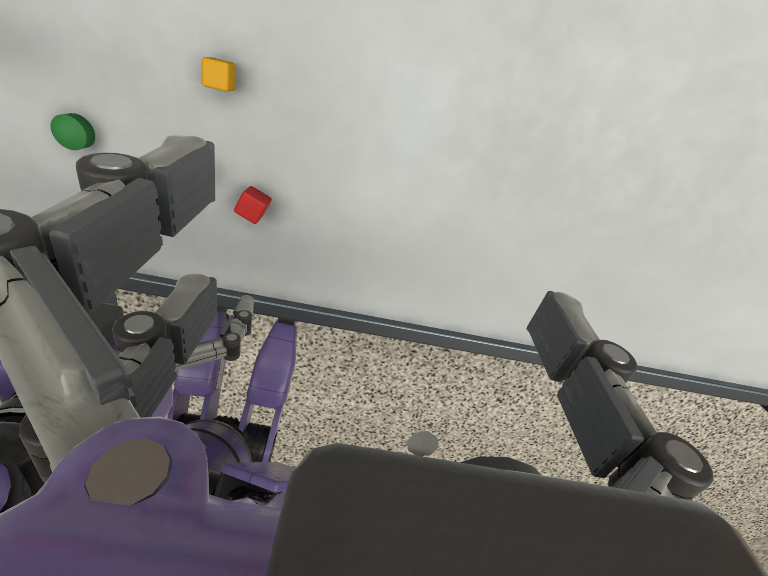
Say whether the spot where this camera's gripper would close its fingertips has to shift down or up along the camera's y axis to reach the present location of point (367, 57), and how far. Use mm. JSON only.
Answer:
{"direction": "up", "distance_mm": 280}

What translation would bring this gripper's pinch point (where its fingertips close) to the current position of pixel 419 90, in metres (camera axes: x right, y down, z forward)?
(0.046, -0.248, 0.347)

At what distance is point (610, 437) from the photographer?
0.355 ft

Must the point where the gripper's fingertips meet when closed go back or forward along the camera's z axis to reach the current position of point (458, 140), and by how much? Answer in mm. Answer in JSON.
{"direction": "forward", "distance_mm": 376}

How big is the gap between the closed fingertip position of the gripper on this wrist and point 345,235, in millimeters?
453

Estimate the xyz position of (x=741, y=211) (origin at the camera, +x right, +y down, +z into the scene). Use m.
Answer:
(0.528, -0.113, 0.578)

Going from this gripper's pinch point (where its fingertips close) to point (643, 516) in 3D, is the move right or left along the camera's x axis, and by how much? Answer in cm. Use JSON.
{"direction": "right", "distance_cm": 1.7}

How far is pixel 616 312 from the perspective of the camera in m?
0.664

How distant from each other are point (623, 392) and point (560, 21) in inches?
20.19

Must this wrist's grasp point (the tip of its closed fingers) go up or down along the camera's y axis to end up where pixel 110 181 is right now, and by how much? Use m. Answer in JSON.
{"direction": "up", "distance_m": 0.020}

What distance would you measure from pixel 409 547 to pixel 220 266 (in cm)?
65.9

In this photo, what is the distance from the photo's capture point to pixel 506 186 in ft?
1.839

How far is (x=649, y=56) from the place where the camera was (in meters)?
0.482

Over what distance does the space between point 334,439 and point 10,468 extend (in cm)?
198.7

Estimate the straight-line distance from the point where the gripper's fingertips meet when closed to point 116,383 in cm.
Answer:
10.9

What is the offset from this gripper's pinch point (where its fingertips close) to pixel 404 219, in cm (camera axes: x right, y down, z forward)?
(3.1, -9.8, 43.1)

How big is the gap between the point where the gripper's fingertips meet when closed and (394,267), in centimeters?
47.1

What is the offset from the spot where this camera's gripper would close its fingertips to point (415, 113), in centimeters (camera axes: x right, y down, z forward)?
(4.2, -22.4, 36.0)

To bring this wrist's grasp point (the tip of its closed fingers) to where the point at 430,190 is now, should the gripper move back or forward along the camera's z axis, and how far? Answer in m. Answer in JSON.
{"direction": "forward", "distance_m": 0.409}

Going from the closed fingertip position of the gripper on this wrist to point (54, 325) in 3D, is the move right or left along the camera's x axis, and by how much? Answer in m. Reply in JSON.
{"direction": "left", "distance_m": 0.047}
